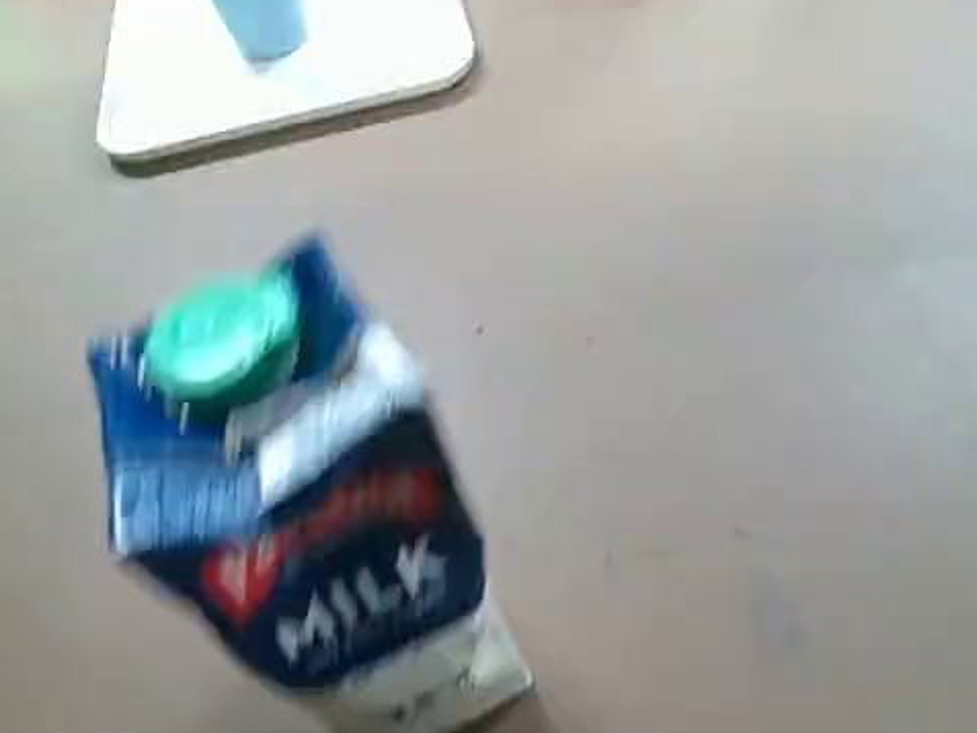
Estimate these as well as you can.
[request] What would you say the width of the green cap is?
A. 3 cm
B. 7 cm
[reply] A.
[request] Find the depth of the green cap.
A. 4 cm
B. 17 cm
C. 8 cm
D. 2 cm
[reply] B.
